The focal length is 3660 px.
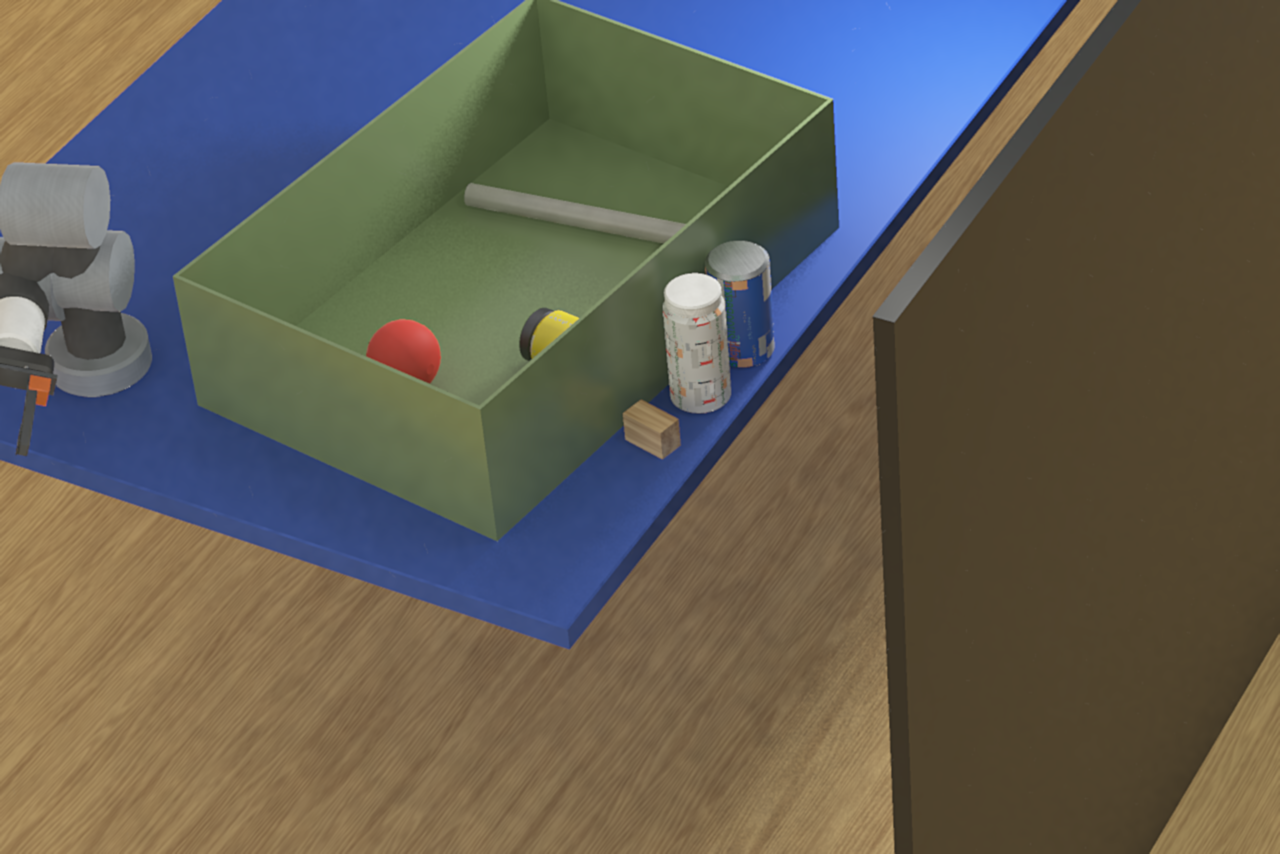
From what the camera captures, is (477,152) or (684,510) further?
(684,510)

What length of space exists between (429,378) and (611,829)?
0.75 m

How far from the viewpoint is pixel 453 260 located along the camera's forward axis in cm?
396.6

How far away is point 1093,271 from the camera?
135.96 inches

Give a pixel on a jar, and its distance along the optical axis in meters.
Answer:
(696, 343), 3.675 meters

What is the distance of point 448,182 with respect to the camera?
4.04 meters

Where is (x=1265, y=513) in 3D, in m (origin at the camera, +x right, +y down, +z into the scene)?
(0.726, 0.100, 4.242)

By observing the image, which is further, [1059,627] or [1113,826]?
[1113,826]

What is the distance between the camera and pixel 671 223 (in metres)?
3.95

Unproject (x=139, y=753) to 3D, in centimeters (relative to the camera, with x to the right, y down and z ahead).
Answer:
(-60.7, 39.6, 443.5)

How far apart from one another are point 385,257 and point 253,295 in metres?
0.21

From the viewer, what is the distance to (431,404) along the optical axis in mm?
3550

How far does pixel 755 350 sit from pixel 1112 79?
0.58 meters

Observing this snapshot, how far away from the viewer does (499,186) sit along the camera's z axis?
13.333ft

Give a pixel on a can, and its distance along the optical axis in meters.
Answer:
(744, 300), 3.731 meters

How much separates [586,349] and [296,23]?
35.54 inches

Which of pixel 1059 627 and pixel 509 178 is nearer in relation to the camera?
pixel 1059 627

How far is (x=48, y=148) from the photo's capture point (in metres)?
5.43

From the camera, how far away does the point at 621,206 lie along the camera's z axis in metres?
4.02
